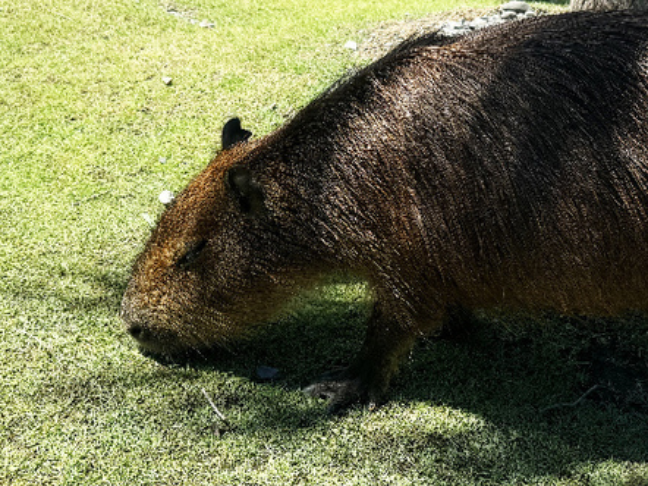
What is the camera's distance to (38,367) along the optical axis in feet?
9.35

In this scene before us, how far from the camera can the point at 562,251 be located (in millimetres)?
2408

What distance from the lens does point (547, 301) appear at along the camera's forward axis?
8.35 ft

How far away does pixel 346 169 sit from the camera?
2.56m

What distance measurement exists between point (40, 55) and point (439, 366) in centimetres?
250

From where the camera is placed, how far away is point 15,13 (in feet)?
15.7

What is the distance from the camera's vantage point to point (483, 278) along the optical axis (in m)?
2.51

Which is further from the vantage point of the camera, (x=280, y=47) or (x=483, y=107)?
(x=280, y=47)

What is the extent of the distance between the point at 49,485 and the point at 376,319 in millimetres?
933

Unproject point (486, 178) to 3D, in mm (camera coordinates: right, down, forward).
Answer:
(417, -165, 2427)

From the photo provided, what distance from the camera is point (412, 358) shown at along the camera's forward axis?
305cm

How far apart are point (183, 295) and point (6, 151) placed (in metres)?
1.35

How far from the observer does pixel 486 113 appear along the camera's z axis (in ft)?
8.05

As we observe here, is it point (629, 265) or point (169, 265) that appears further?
point (169, 265)

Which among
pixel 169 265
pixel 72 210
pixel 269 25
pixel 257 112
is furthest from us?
pixel 269 25

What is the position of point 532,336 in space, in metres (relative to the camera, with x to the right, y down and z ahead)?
(0.70, 0.31, 3.15)

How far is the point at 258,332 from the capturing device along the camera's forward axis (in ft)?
10.1

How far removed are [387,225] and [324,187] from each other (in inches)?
8.1

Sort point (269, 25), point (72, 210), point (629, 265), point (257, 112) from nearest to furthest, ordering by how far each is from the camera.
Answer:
point (629, 265) < point (72, 210) < point (257, 112) < point (269, 25)

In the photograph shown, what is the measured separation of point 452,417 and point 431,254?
57 cm

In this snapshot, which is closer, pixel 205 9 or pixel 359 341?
pixel 359 341

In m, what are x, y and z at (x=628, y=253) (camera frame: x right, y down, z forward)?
(0.77, 0.03, 2.36)

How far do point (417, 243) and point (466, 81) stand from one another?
45cm
